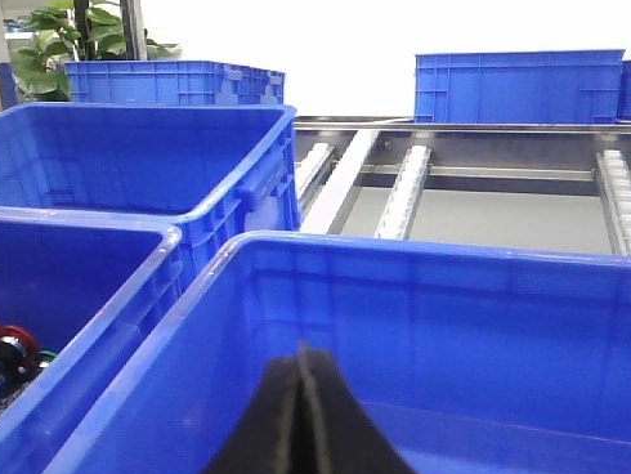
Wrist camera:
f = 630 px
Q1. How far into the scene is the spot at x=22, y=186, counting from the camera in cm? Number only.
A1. 90.8

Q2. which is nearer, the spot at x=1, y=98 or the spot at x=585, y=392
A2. spot at x=585, y=392

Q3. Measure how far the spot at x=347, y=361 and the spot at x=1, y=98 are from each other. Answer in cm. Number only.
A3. 139.7

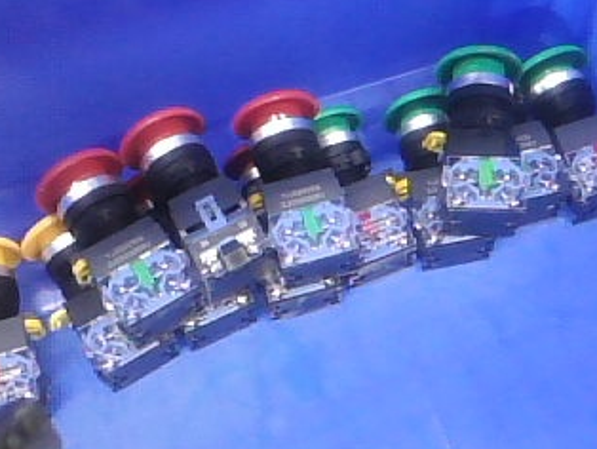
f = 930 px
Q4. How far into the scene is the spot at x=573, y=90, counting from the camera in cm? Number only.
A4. 42.8

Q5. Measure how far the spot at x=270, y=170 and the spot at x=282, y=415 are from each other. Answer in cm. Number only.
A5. 10.4

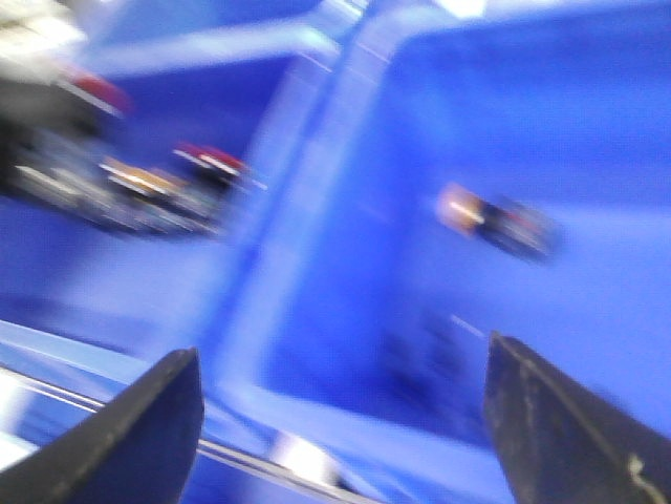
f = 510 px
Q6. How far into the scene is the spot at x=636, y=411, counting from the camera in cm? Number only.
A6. 34.0

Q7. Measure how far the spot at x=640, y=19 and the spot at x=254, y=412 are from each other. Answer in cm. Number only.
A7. 34.7

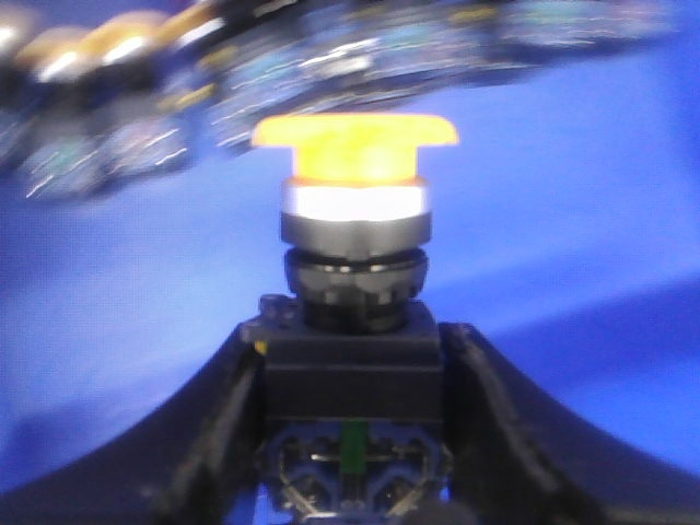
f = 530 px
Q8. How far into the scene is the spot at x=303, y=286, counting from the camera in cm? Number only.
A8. 10.3

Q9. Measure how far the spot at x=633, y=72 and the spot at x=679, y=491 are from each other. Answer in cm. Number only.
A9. 33.7

